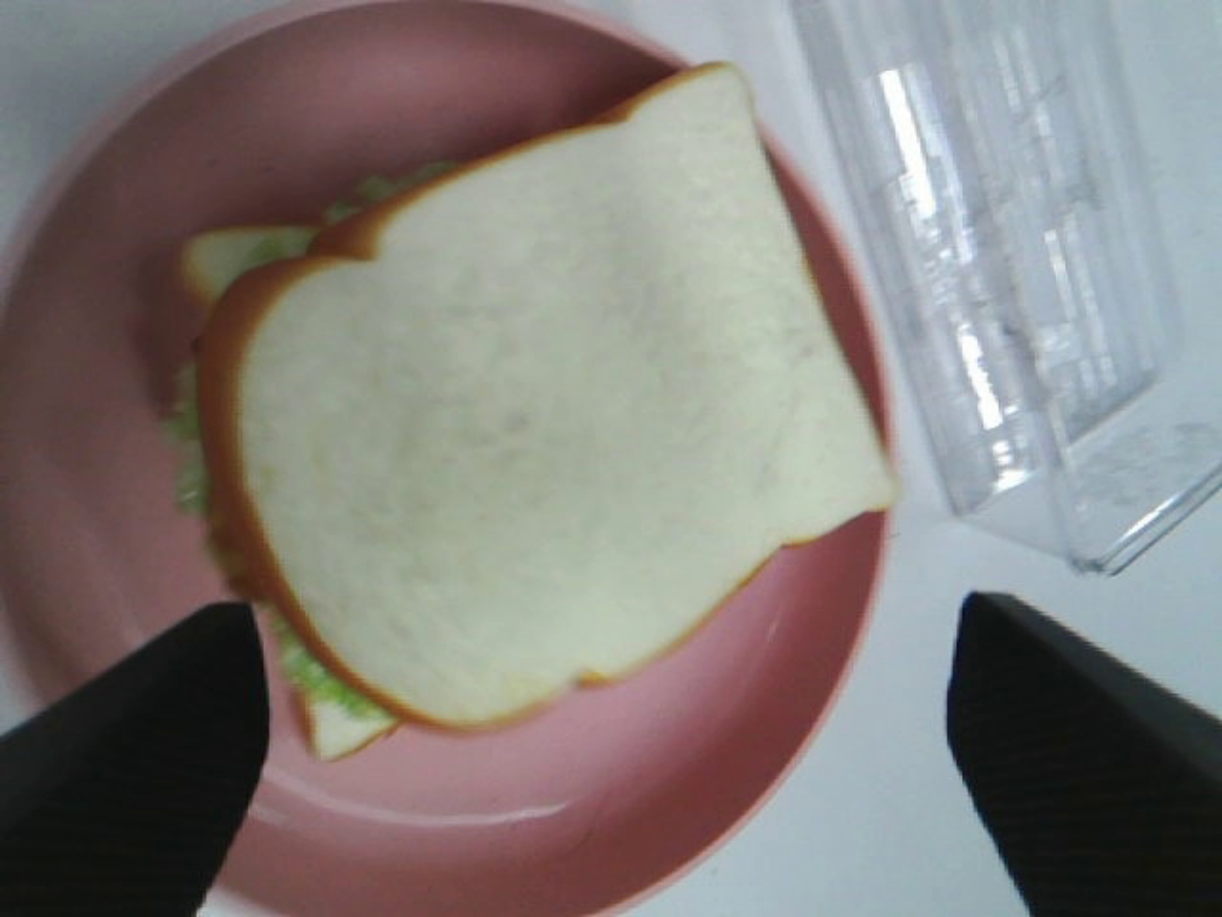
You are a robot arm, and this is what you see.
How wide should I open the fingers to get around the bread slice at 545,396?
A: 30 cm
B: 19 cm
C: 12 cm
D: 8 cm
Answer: C
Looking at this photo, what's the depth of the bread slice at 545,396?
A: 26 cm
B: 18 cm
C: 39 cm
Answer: B
